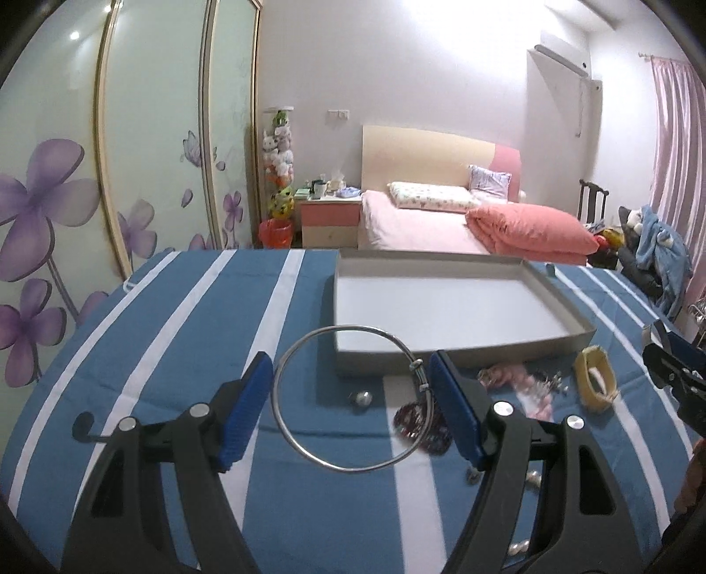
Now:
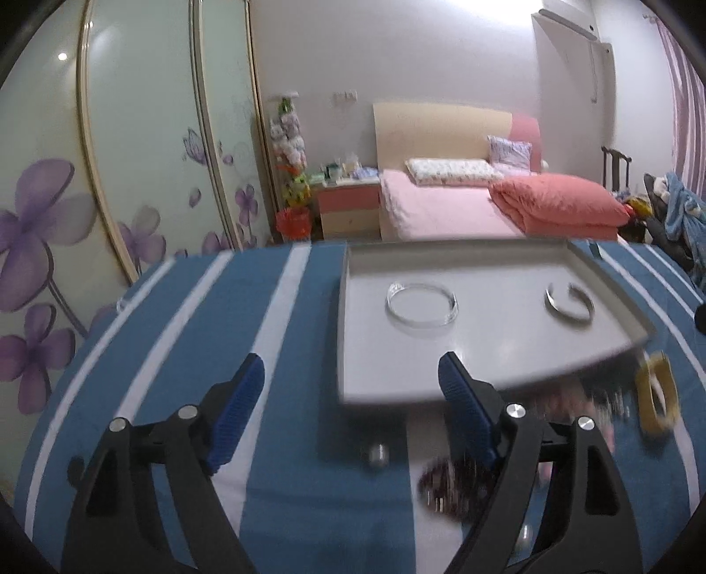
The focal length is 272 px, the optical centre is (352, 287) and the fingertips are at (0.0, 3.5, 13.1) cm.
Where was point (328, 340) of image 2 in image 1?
[323, 322]
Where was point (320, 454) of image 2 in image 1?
[317, 399]
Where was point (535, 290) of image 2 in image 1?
[491, 297]
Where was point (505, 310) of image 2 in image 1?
[465, 309]
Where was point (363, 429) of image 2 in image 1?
[351, 383]
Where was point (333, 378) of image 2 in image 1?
[329, 343]
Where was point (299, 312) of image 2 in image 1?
[298, 301]
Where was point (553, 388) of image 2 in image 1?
[496, 364]
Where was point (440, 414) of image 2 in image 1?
[409, 375]
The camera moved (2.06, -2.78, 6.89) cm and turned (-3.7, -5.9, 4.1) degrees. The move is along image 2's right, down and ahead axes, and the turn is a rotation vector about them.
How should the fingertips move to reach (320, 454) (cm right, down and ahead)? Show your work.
In image 1: (317, 399)
Lens distortion: too large to triangulate
Depth ≈ 15.3 cm
Right of the camera ≈ -2.1 cm
Down from the camera ≈ 10.9 cm
From the fingertips = (right, down, depth) − fingertips = (-2.1, 10.9, 15.3) − (0.0, 3.5, 13.1) = (-2.1, 7.4, 2.2) cm
Between the fingers? no
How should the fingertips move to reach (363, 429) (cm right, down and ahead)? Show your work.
In image 1: (351, 383)
Lens distortion: too large to triangulate
Depth ≈ 16.6 cm
Right of the camera ≈ 0.8 cm
Down from the camera ≈ 9.6 cm
From the fingertips = (right, down, depth) − fingertips = (0.8, 9.6, 16.6) − (0.0, 3.5, 13.1) = (0.8, 6.1, 3.5) cm
Between the fingers? no
